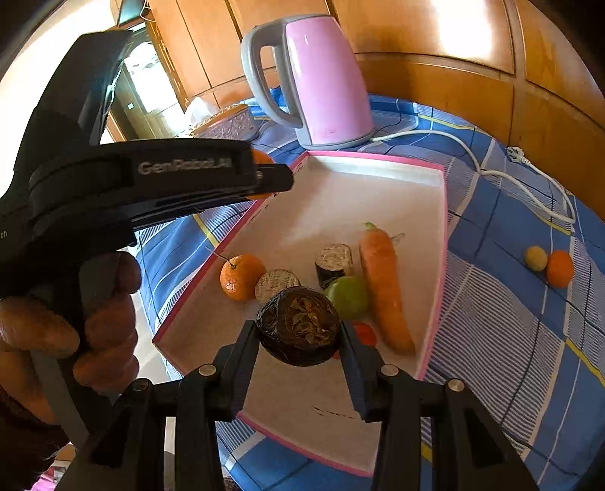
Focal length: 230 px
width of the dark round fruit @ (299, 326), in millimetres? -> 40 mm
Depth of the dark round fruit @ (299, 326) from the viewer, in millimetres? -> 105 mm
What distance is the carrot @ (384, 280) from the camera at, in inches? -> 6.0 in
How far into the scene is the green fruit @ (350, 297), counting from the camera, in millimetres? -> 146 mm
